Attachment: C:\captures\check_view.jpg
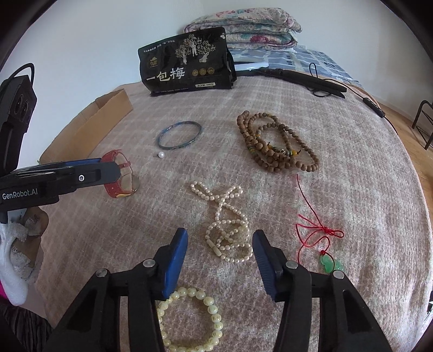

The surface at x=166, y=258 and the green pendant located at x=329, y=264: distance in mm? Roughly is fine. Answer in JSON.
{"estimate_mm": 124}
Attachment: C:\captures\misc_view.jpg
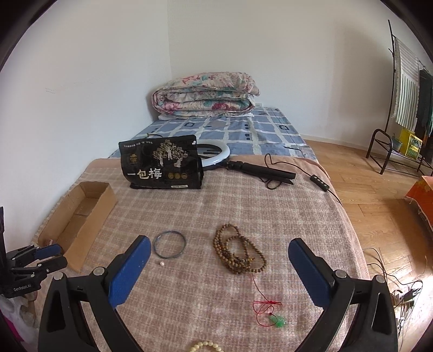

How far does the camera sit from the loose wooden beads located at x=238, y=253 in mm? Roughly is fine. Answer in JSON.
{"estimate_mm": 297}
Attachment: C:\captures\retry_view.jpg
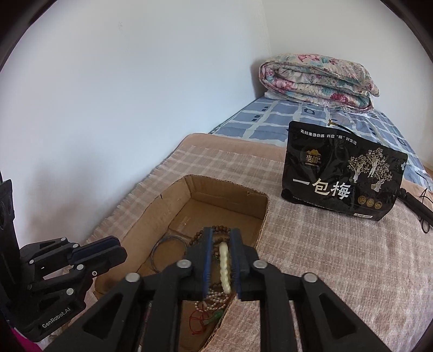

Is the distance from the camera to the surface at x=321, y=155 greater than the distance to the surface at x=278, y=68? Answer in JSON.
{"estimate": false}
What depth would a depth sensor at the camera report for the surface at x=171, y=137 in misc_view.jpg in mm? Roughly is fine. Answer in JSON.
{"estimate_mm": 386}
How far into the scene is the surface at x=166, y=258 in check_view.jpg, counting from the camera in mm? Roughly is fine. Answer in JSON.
{"estimate_mm": 82}
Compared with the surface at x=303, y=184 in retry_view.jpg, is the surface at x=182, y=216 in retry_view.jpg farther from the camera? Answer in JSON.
{"estimate": true}
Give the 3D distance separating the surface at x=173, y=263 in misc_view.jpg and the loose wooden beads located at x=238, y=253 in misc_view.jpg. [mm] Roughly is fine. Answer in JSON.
{"estimate_mm": 124}
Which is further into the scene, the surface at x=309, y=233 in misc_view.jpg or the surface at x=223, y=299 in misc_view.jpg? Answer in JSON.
{"estimate": "surface at x=309, y=233 in misc_view.jpg"}
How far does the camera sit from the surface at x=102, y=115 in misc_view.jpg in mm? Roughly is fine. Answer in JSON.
{"estimate_mm": 635}
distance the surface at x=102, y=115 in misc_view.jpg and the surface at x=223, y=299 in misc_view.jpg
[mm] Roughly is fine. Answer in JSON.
{"estimate_mm": 912}
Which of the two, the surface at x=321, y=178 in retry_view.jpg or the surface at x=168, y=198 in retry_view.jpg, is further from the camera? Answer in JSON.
{"estimate": "surface at x=168, y=198 in retry_view.jpg"}
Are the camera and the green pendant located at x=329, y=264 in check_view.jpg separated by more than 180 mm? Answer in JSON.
{"estimate": false}
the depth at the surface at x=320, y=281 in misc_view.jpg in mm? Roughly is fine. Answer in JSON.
{"estimate_mm": 61}
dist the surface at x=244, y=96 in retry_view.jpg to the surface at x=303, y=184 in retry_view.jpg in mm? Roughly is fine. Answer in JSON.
{"estimate_mm": 742}
